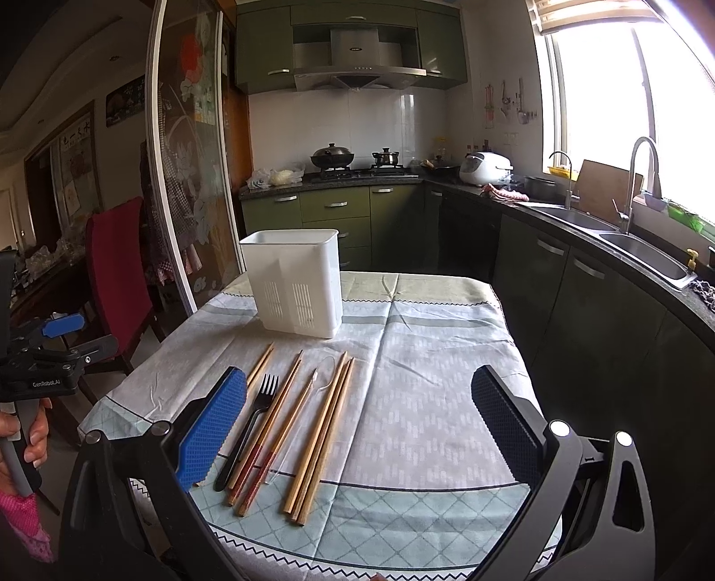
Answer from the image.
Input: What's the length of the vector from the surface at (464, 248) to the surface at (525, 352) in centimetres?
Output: 65.8
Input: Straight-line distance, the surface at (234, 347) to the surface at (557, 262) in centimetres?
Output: 94.5
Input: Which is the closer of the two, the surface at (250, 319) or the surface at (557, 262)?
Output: surface at (250, 319)
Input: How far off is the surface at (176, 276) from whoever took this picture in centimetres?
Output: 86.3
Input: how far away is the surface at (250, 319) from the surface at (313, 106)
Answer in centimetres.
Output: 210.2
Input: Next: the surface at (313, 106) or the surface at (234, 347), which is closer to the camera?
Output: surface at (234, 347)
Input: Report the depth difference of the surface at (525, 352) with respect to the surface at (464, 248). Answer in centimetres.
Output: -42.5
